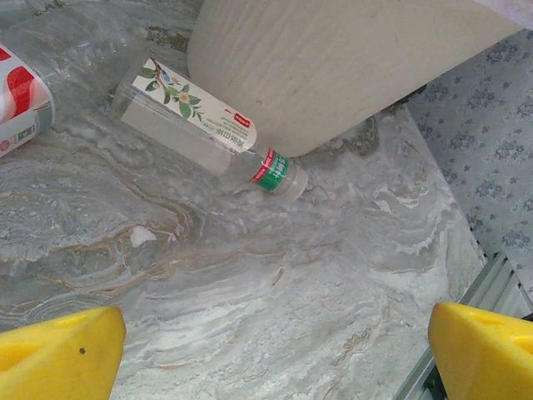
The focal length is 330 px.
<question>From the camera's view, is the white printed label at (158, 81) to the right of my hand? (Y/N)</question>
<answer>N</answer>
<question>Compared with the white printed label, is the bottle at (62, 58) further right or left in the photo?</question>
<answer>left</answer>
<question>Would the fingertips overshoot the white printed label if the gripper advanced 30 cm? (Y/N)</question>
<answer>Y</answer>
